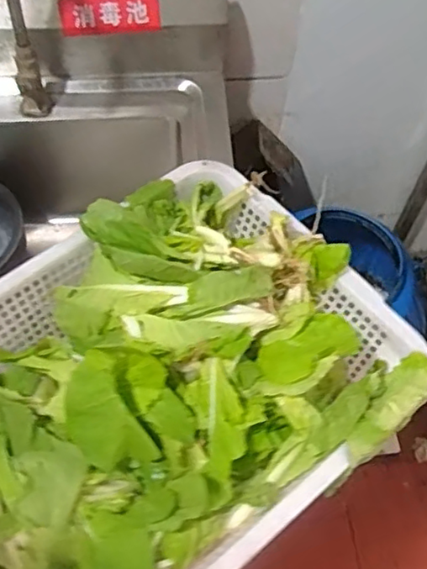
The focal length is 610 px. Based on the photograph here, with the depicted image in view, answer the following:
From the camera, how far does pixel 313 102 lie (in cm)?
126.3

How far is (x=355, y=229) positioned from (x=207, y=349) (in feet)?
2.40

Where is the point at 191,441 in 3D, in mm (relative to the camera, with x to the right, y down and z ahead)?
(-22, 156, 591)

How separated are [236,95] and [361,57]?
273 millimetres

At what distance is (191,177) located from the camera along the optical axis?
0.75 meters

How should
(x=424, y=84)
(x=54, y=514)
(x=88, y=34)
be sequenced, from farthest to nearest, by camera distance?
1. (x=424, y=84)
2. (x=88, y=34)
3. (x=54, y=514)

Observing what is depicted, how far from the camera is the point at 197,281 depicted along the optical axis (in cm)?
65.6

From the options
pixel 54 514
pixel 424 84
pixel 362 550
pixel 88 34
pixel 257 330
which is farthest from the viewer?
pixel 362 550

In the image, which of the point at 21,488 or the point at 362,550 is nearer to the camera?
the point at 21,488

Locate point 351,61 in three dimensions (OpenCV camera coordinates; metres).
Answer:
(0.275, -0.441, 1.233)

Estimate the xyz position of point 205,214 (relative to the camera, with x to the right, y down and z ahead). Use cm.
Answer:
(-1.0, -8.4, 74.6)

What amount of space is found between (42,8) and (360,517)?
1298 millimetres

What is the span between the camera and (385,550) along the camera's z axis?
1.45 m

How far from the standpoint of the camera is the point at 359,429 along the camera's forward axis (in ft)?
1.89

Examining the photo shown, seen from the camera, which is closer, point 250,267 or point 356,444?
point 356,444

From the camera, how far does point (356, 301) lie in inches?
26.32

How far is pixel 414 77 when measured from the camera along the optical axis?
123.9 centimetres

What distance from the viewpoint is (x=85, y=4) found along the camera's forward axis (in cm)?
92.6

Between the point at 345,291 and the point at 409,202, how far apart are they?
87.8 centimetres

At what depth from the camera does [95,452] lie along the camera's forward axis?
1.854 ft

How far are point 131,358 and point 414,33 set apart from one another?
3.091ft

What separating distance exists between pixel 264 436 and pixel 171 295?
17.6 cm

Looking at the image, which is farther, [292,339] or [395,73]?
[395,73]
